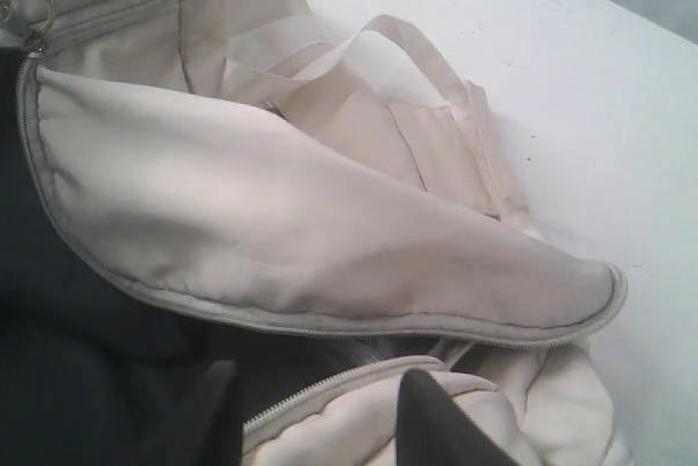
How far off is the zipper slider from whoever took this picture (mm)? Number only. 329
What's the image-vertical offset of the zipper slider from the gripper's line in the wrist camera (mm)? Number only. Positive means up. +79
How far must the arm move sideways so the gripper is aligned with the zipper slider (mm)? Number only. Positive means right. -171
